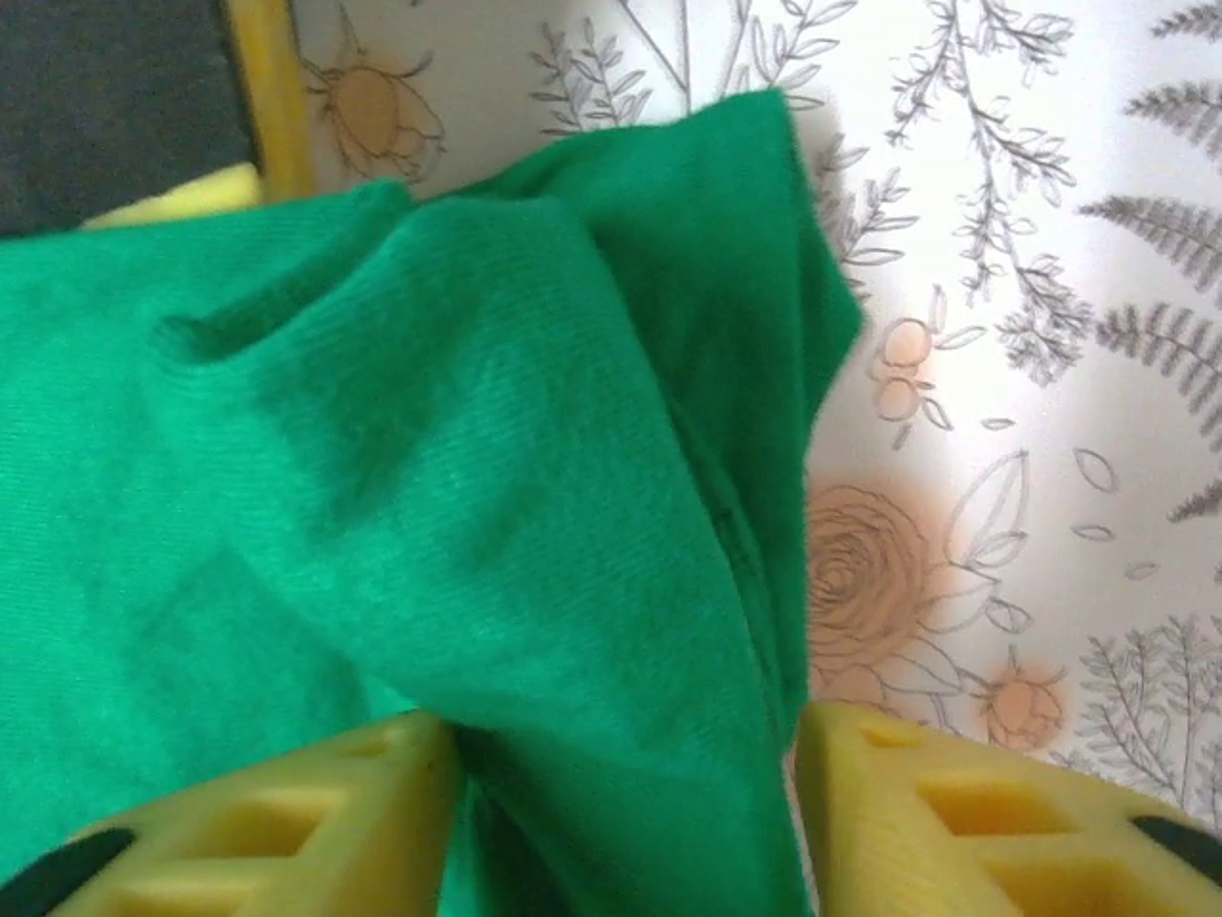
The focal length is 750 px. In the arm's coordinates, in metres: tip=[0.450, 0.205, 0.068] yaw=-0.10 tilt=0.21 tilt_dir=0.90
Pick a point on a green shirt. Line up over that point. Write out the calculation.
Green shirt: pixel (478, 476)
Going straight down, the gripper lands at: (626, 742)
Error right in the image ≈ -0.014 m
Error up in the image ≈ 0.040 m
Image right, in the arm's axes = (cos(yaw), sin(yaw)) = (cos(-0.10), sin(-0.10)) = (0.995, -0.100)
Image up, in the arm's axes = (-sin(yaw), cos(yaw)) = (0.100, 0.995)
Move = error right × image right + error up × image up = -0.014 × (0.995, -0.100) + 0.040 × (0.100, 0.995) = (-0.010, 0.041) m
New position = tip + move = (0.450, 0.205) + (-0.010, 0.041) = (0.440, 0.246) m
Length of the move = √((-0.010)² + 0.041²) = 0.042 m
Lined up to begin with (within 0.02 m)? 0.042 ≥ 0.02, so no
